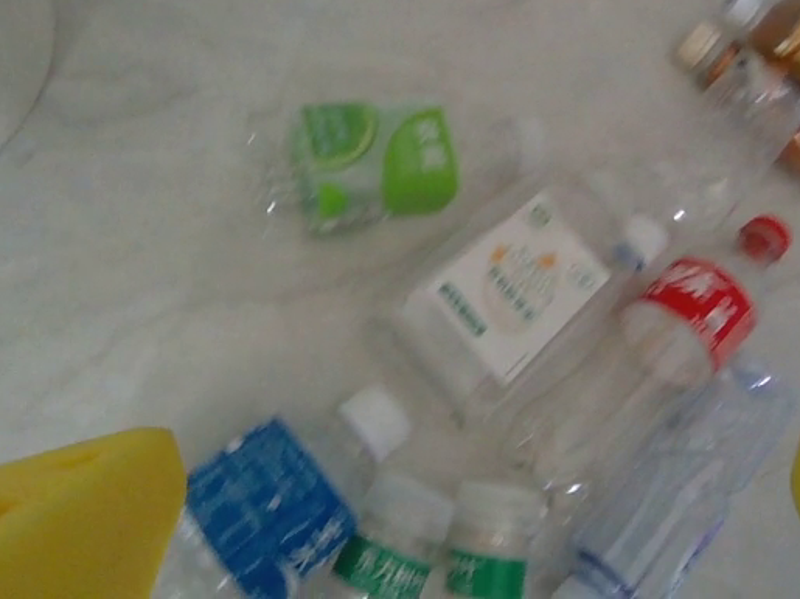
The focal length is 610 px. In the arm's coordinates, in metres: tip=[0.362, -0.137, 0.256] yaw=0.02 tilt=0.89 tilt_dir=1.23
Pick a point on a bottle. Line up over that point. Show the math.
Bottle: pixel (275, 498)
Where the gripper would land: (311, 459)
Error right in the picture ≈ -0.012 m
Error up in the picture ≈ -0.014 m
Picture right, in the arm's axes = (cos(yaw), sin(yaw)) = (cos(0.02), sin(0.02)) = (1.000, 0.020)
Picture up, in the arm's axes = (-sin(yaw), cos(yaw)) = (-0.020, 1.000)
Move = error right × picture right + error up × picture up = -0.012 × (1.000, 0.020) + (-0.014) × (-0.020, 1.000) = (-0.012, -0.014) m
Goal = tip + move = (0.362, -0.137) + (-0.012, -0.014) = (0.350, -0.151) m
Length of the move = √((-0.012)² + (-0.014)²) = 0.018 m
Already lined up (within 0.02 m)? 0.018 < 0.02, so yes
